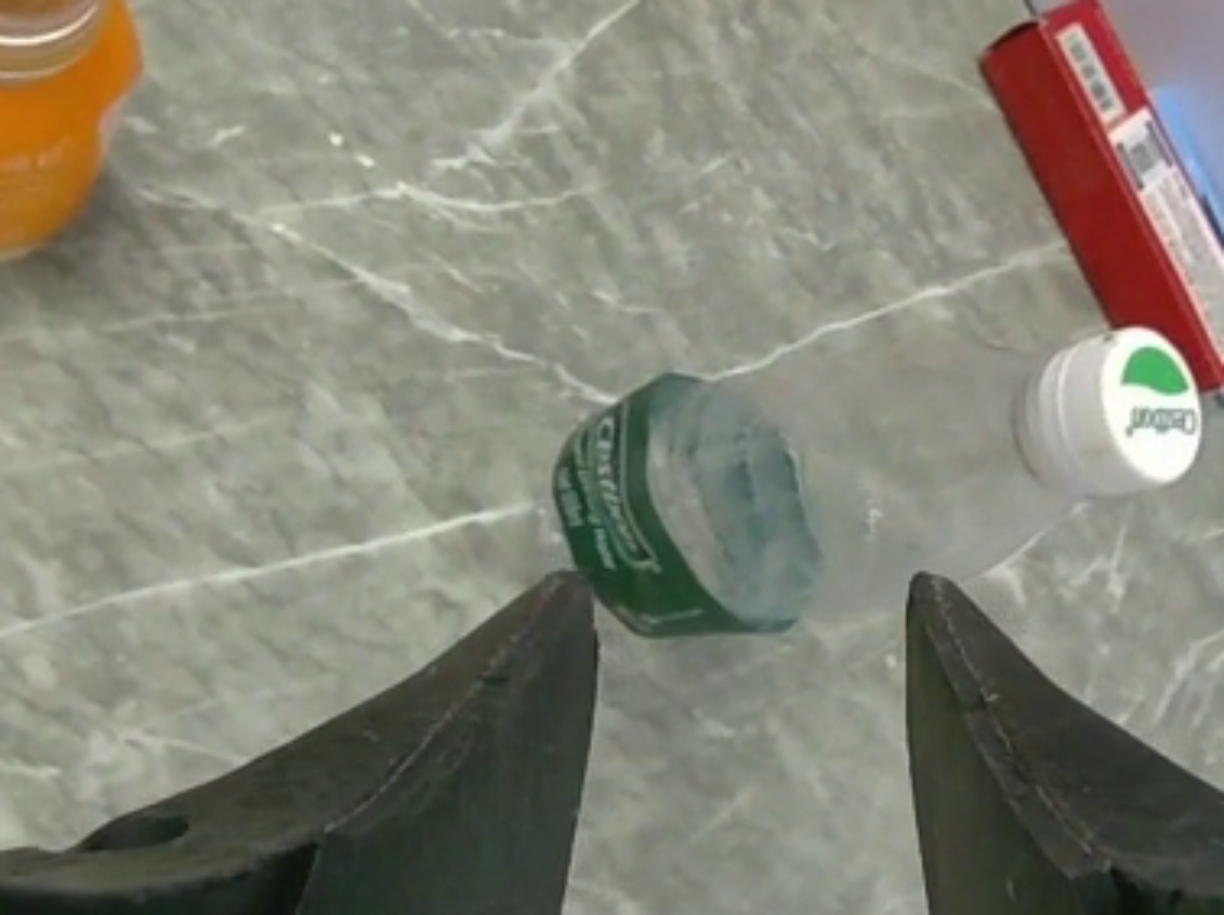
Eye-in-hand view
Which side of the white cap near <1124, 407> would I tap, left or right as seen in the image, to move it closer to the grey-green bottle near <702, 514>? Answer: Right
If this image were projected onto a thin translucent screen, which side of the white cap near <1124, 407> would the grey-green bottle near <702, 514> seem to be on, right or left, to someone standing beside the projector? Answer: Left
